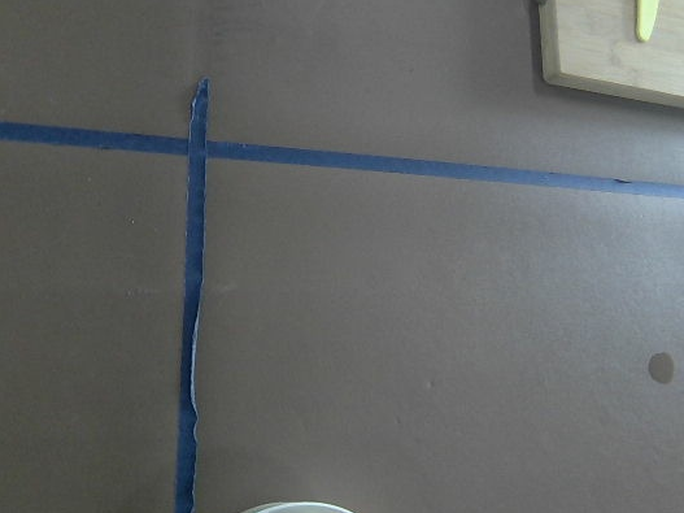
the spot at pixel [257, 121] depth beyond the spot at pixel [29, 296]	2.0 inches
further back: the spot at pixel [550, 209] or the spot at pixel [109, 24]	The spot at pixel [550, 209]
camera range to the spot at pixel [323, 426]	13.4 inches
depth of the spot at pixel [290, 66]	14.2 inches
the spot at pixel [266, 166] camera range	13.7 inches
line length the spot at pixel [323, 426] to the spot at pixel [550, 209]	8.3 inches
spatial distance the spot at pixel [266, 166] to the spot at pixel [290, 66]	2.6 inches
